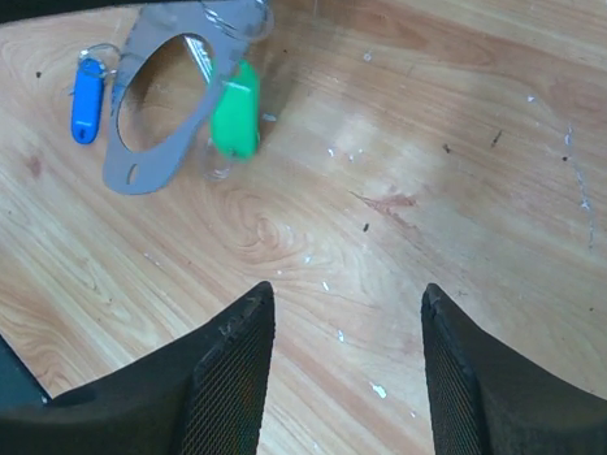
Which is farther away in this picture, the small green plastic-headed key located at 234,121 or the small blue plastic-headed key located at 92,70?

small blue plastic-headed key

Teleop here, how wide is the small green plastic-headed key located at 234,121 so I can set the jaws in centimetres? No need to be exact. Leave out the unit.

2

